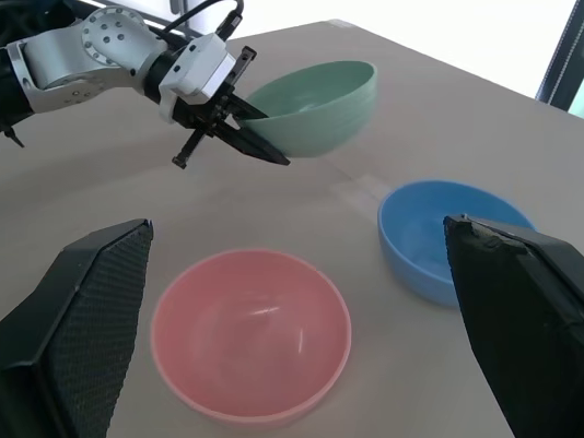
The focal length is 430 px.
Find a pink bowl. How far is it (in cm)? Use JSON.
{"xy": [253, 324], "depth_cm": 34.1}
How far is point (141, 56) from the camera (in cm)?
36.3
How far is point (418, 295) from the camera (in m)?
0.366
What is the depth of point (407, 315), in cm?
35.0
